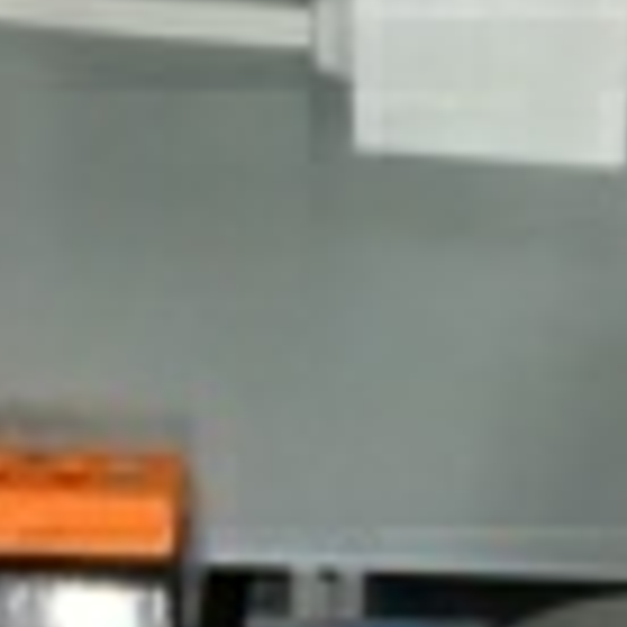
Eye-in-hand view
**Question:** Work out how far point (213, 258) is from the camera's viewpoint. Answer in a sentence.
**Answer:** The depth is 26.1 centimeters.

**Question:** Tell me the distance between point (213, 258) and point (531, 159). Answer in a sentence.
**Answer:** They're about 6.8 centimeters apart.

**Question:** Give the depth of point (177, 567) relative to the camera. Answer in a sentence.
**Answer:** I'd say 28.0 centimeters.

